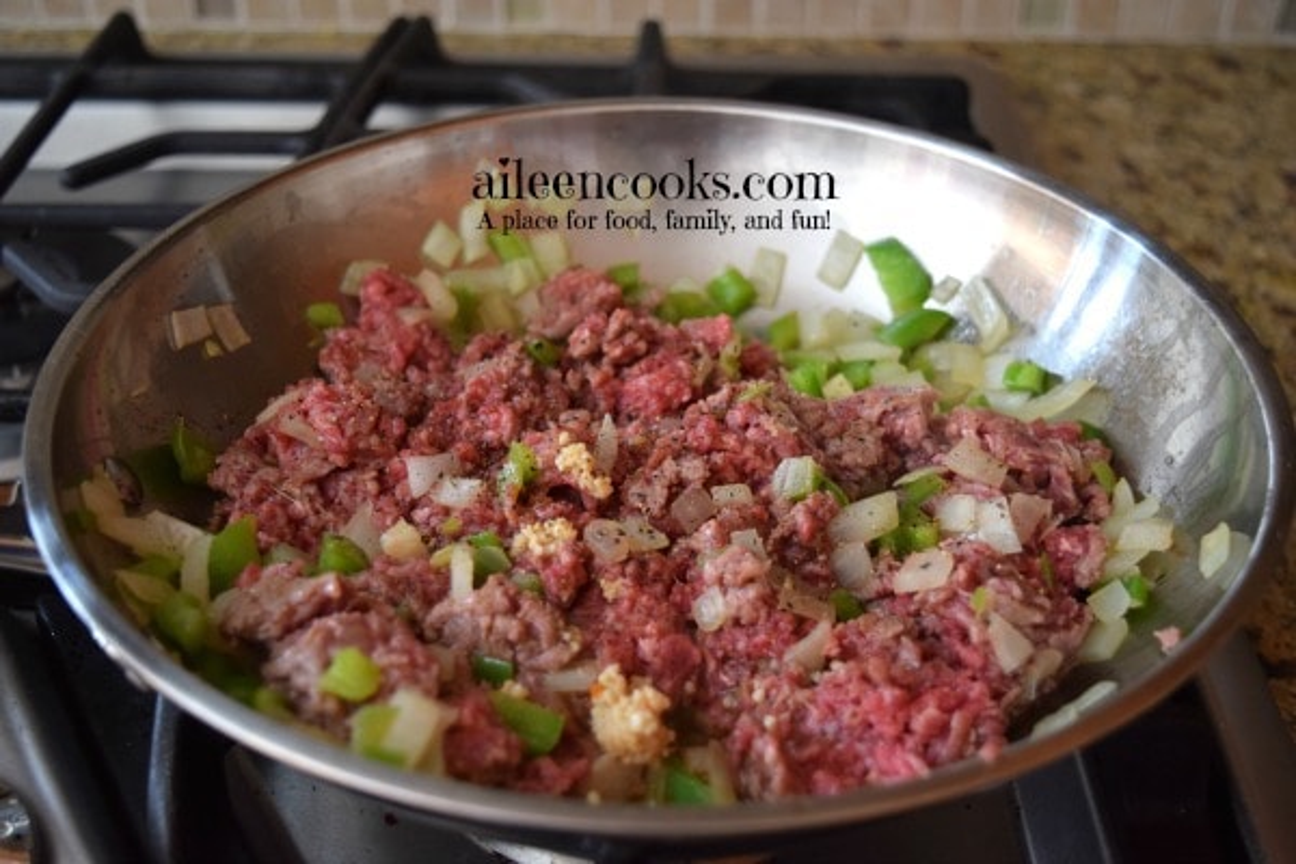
1. Guess the length of the food in pan. Use a full sentence.
In real life, the food in pan is about 228 mm long.
2. how wide would u say the minced garlic located at (629, 718) is
Use a full sentence.
Measured across, the minced garlic located at (629, 718) comes to 16 mm.
3. How far is the minced garlic located at (629, 718) from me, looking through this camera? Use a full sentence.
The estimated depth of the minced garlic located at (629, 718) from the camera is 376 mm.
